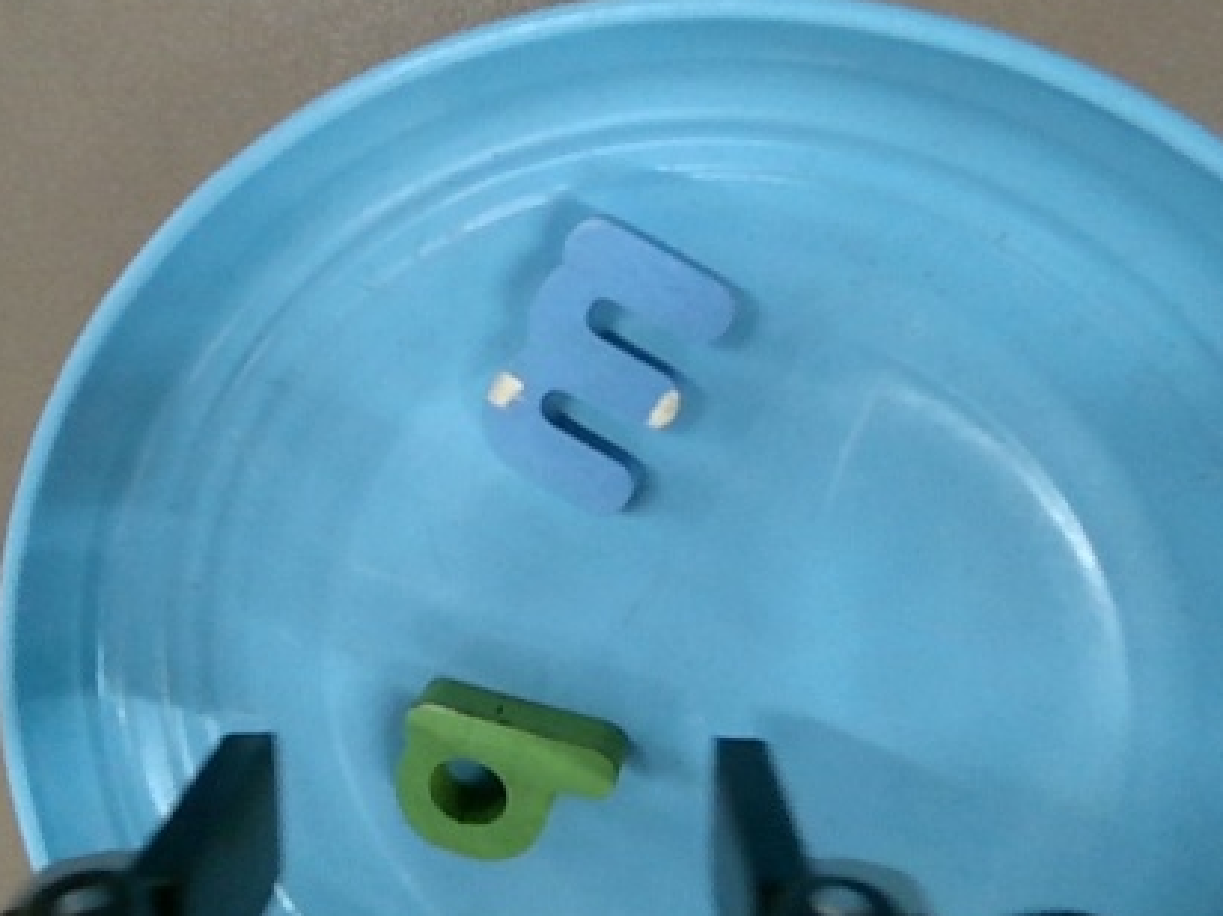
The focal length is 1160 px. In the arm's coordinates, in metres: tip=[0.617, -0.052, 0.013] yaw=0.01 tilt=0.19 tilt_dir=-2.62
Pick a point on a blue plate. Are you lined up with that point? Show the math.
Blue plate: pixel (1072, 515)
Where the gripper would land: (500, 809)
Gap right in the image ≈ 0.078 m
Gap up in the image ≈ 0.046 m
Image right, in the arm's axes = (cos(yaw), sin(yaw)) = (cos(0.01), sin(0.01)) = (1.000, 0.010)
Image up, in the arm's axes = (-sin(yaw), cos(yaw)) = (-0.010, 1.000)
Move = gap right × image right + gap up × image up = 0.078 × (1.000, 0.010) + 0.046 × (-0.010, 1.000) = (0.078, 0.047) m
Target = tip + move = (0.617, -0.052) + (0.078, 0.047) = (0.695, -0.005) m
Distance to move = √(0.078² + 0.047²) = 0.091 m
Lined up (within 0.02 m)? 0.091 ≥ 0.02, so no
